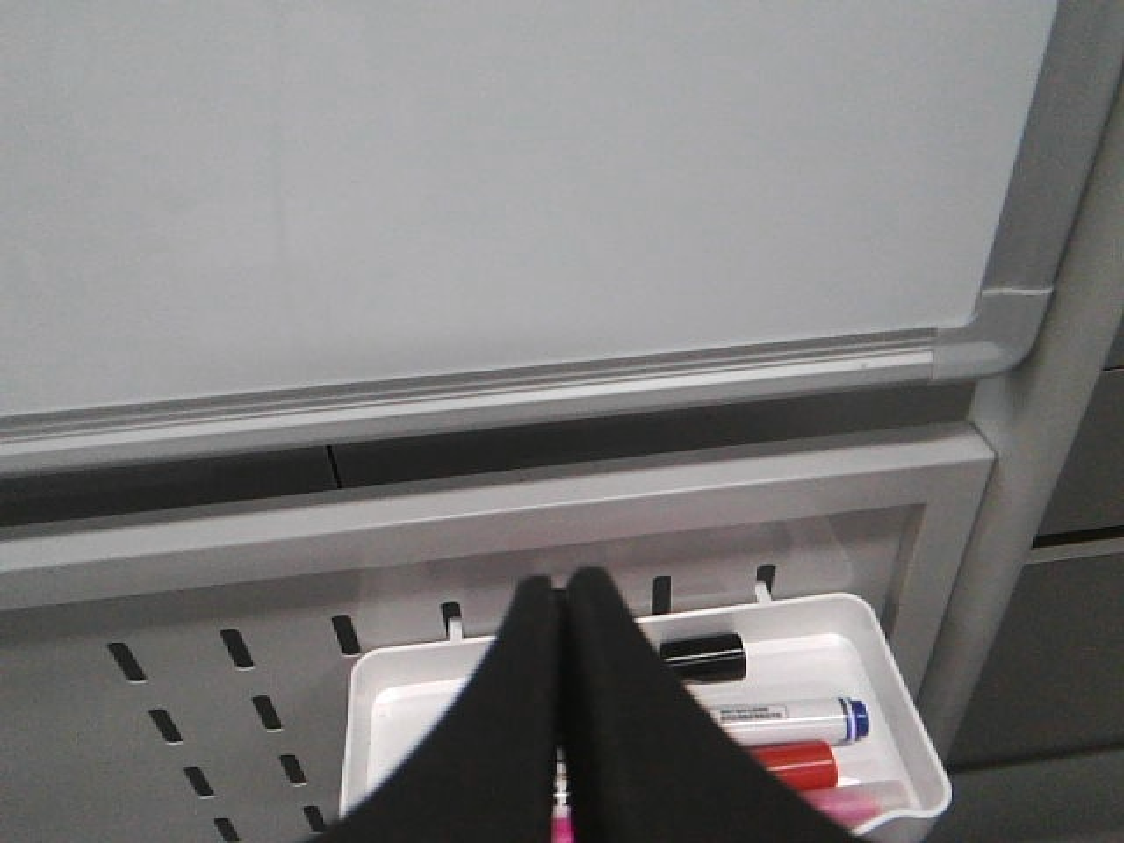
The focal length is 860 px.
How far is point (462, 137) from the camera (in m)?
0.210
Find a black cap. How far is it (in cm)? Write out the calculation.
Location: (706, 659)
Opposite edges: (701, 637), (705, 682)
Apparent size = √((705 - 701)² + (682 - 637)²) = 45 px
True size ≈ 1.8 cm
Depth = focal length × true size / apparent size = 860 × 1.8 / 45 = 34.4 cm
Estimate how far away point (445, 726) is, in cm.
7.7
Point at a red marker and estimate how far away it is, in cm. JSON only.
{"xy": [789, 761], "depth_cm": 29.6}
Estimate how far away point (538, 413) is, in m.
0.257
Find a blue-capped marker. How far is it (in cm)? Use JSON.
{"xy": [789, 717], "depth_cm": 30.8}
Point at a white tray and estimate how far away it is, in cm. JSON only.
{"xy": [882, 654], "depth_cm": 31.7}
